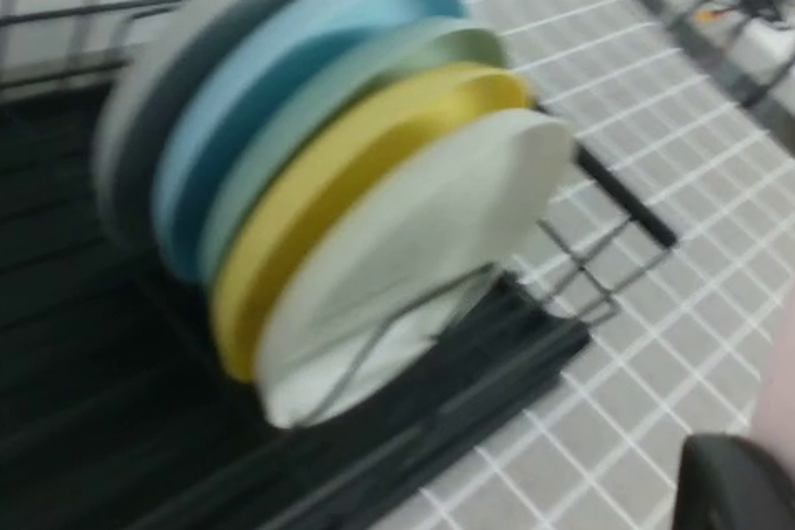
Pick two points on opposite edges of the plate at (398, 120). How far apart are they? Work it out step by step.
Real size ≈ 15.2 cm
Opposite edges: (213, 327), (477, 65)
Size in pixels = √((477 - 213)² + (327 - 65)²) = 372 px
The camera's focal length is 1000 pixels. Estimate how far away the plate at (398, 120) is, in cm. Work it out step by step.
Depth = focal length × real size / size in pixels = 1000 × 15.2 / 372 = 40.9 cm
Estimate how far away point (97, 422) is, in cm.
43.4
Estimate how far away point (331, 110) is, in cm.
38.8
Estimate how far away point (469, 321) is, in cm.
56.7
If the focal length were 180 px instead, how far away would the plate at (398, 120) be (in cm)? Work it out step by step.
Depth = focal length × real size / size in pixels = 180 × 15.2 / 372 = 7.4 cm
